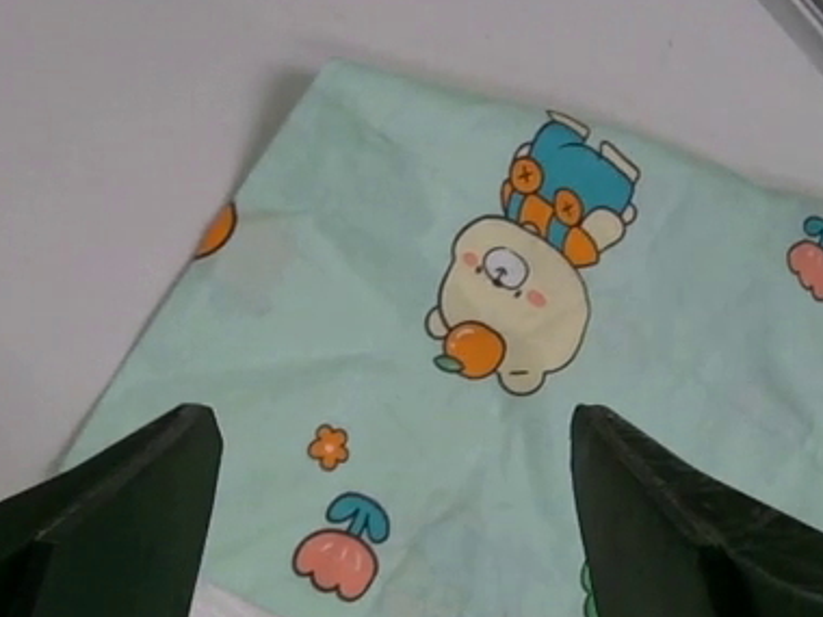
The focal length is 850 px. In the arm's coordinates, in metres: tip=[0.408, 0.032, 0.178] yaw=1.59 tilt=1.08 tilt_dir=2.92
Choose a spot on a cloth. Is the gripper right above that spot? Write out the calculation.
Cloth: at (438, 271)
Going straight down, the gripper lands at: (212, 433)
Offset right in the picture ~ 0.086 m
Offset up in the picture ~ 0.065 m
Picture right, in the arm's axes = (cos(yaw), sin(yaw)) = (cos(1.59), sin(1.59)) = (-0.019, 1.000)
Picture up, in the arm's axes = (-sin(yaw), cos(yaw)) = (-1.000, -0.019)
Move = offset right * picture right + offset up * picture up = 0.086 * (-0.019, 1.000) + 0.065 * (-1.000, -0.019) = (-0.067, 0.085) m
New position = tip + move = (0.408, 0.032) + (-0.067, 0.085) = (0.341, 0.117) m
Length of the move = sqrt((-0.067)**2 + 0.085**2) = 0.108 m
Lined up (within 0.02 m)? 0.108 >= 0.02, so no
